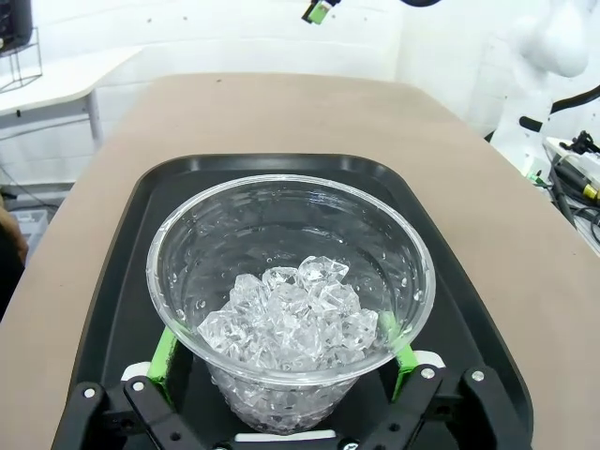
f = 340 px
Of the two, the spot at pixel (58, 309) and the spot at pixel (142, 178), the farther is the spot at pixel (142, 178).
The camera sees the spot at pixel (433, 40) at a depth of 1.497 m.
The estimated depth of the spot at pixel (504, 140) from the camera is 0.620 m.
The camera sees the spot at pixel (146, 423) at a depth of 0.073 m.
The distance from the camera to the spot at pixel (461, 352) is 0.194 m.
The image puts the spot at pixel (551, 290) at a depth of 0.245 m.
